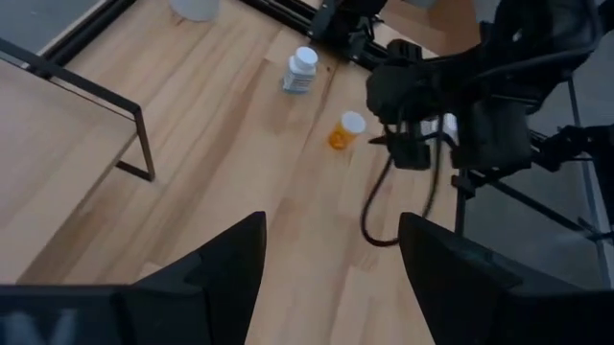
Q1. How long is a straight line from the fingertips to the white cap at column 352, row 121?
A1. 44.2 cm.

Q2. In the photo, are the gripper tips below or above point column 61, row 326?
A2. Above.

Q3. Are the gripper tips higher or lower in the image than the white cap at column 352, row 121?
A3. Lower.

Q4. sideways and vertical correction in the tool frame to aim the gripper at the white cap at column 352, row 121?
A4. Right 6.3 cm, then down 3.9 cm.

